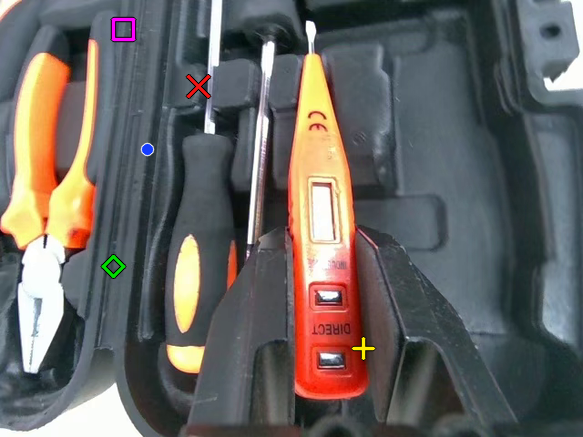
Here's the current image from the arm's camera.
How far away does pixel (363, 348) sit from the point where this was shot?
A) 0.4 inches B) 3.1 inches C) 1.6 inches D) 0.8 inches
B) 3.1 inches

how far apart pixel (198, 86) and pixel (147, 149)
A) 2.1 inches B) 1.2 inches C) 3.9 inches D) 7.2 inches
B) 1.2 inches

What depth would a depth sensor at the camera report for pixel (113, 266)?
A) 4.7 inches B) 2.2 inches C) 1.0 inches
A) 4.7 inches

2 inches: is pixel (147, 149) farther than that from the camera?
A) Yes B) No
A) Yes

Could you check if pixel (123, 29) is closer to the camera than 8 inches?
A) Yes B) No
A) Yes

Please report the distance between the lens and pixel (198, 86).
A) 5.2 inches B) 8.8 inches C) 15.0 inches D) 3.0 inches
A) 5.2 inches

